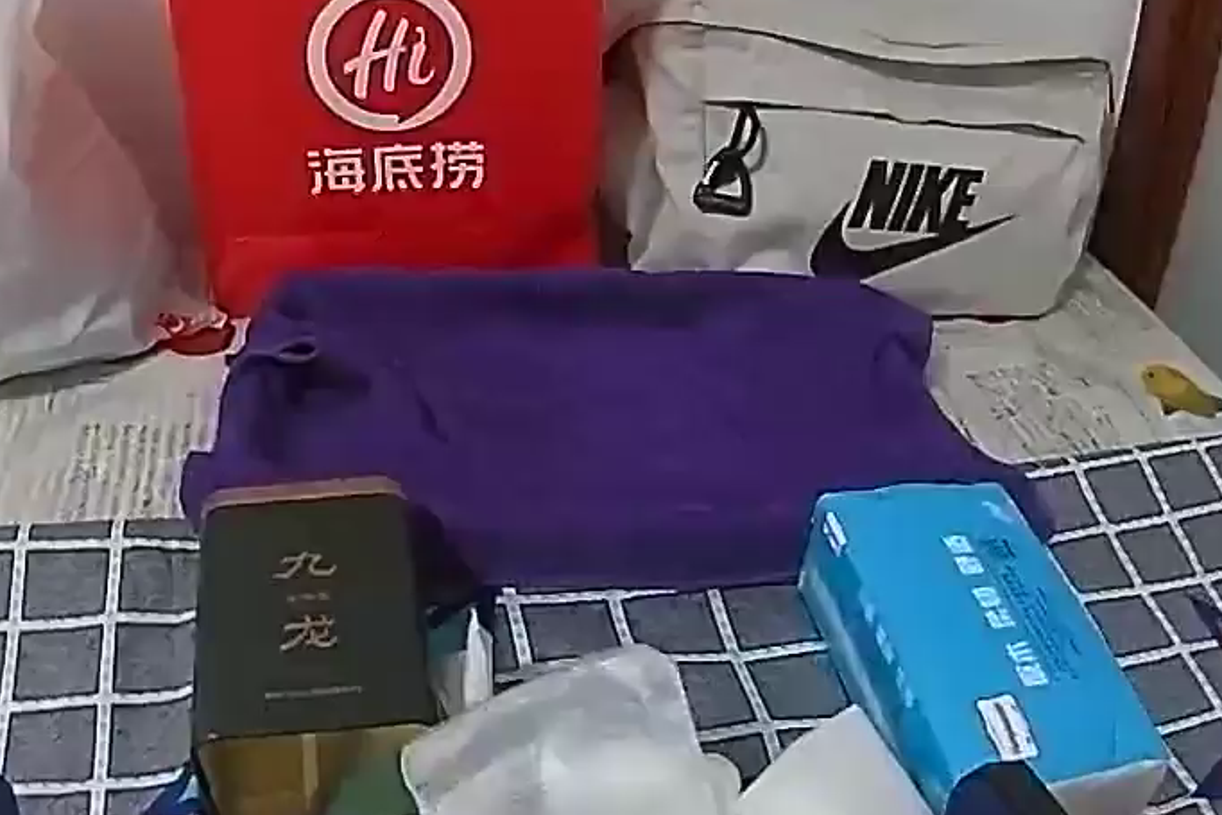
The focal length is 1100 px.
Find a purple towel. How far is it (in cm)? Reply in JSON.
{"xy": [586, 427], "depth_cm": 54.1}
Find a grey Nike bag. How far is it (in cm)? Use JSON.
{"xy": [934, 176], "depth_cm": 59.7}
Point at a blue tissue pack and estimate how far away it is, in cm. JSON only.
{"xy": [964, 645], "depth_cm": 35.3}
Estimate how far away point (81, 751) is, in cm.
38.2
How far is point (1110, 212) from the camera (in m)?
0.819
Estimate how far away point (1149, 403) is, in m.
0.571
